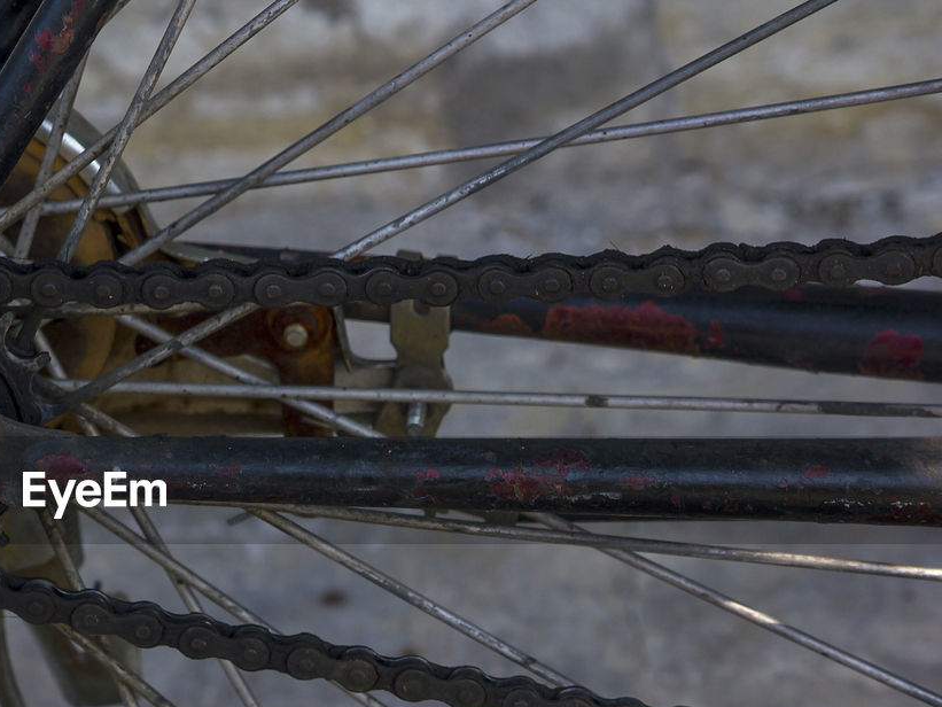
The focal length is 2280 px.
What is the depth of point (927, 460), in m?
0.393
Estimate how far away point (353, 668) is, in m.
0.420
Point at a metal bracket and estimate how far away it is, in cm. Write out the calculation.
Position in the image: (417, 365)
Opposite edges: (412, 435), (421, 255)
Size in the image = √((421 - 412)² + (435 - 255)²) = 180 px
Physical size ≈ 3.7 cm
Depth = focal length × physical size / size in the image = 2280 × 3.7 / 180 = 46.9 cm
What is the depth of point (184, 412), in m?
0.481
